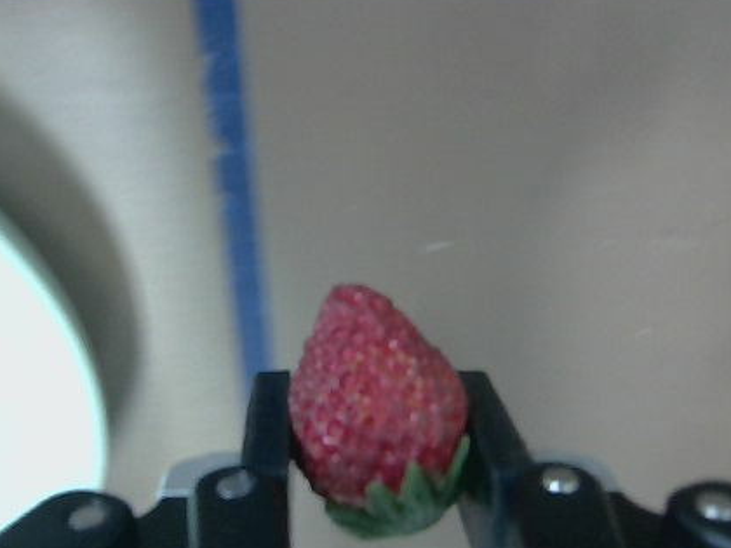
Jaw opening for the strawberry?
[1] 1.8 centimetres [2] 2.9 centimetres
2
